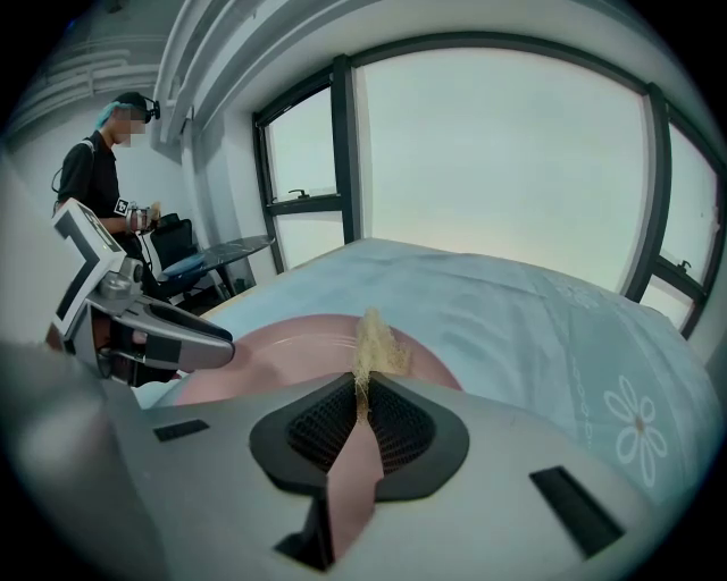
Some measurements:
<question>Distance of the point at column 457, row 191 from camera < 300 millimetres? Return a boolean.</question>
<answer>false</answer>
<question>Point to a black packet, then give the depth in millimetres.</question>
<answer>not in this picture</answer>
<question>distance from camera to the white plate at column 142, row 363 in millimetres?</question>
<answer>can't see any white plate</answer>
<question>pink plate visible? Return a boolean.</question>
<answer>true</answer>
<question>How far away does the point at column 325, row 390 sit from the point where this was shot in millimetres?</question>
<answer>81</answer>
